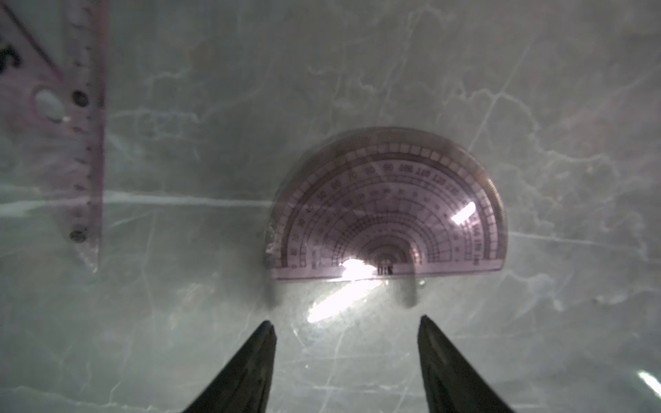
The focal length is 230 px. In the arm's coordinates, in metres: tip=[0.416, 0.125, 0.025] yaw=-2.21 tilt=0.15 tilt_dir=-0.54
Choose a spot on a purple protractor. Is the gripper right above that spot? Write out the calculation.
Purple protractor: pixel (387, 214)
Where the gripper would land: (342, 311)
Offset right in the picture ≈ 0.017 m
Offset up in the picture ≈ 0.045 m
Picture right, in the arm's axes = (cos(yaw), sin(yaw)) = (cos(-2.21), sin(-2.21)) = (-0.597, -0.803)
Picture up, in the arm's axes = (-sin(yaw), cos(yaw)) = (0.803, -0.597)
Move = offset right · picture right + offset up · picture up = 0.017 · (-0.597, -0.803) + 0.045 · (0.803, -0.597) = (0.026, -0.041) m
Target = tip + move = (0.416, 0.125) + (0.026, -0.041) = (0.442, 0.084) m
Distance to move = √(0.026² + (-0.041)²) = 0.049 m
Lined up (within 0.02 m)? 0.049 ≥ 0.02, so no
